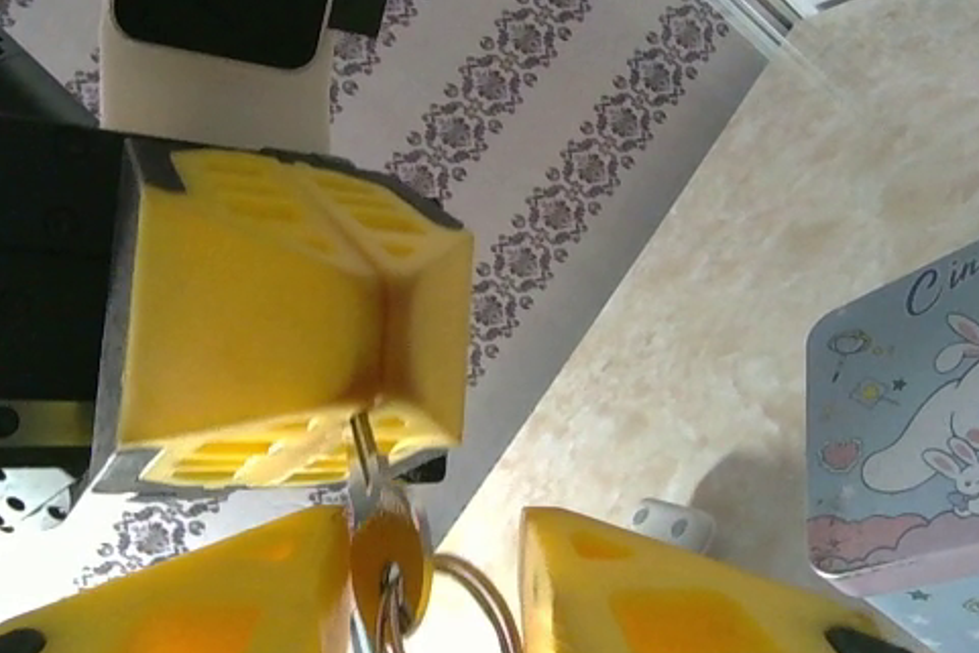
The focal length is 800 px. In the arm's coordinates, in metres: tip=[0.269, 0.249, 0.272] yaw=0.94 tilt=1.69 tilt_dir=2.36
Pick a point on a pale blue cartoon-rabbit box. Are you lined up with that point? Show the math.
Pale blue cartoon-rabbit box: at (945, 379)
Going straight down, the gripper lands at: (443, 538)
Error right in the picture ≈ 0.062 m
Error up in the picture ≈ 0.181 m
Picture right, in the arm's axes = (cos(yaw), sin(yaw)) = (cos(0.94), sin(0.94)) = (0.590, 0.808)
Picture up, in the arm's axes = (-sin(yaw), cos(yaw)) = (-0.808, 0.590)
Move = error right * picture right + error up * picture up = 0.062 * (0.590, 0.808) + 0.181 * (-0.808, 0.590) = (-0.110, 0.157) m
New position = tip + move = (0.269, 0.249) + (-0.110, 0.157) = (0.159, 0.406) m
Length of the move = sqrt((-0.110)^2 + 0.157^2) = 0.192 m
Lined up (within 0.02 m)? 0.192 >= 0.02, so no
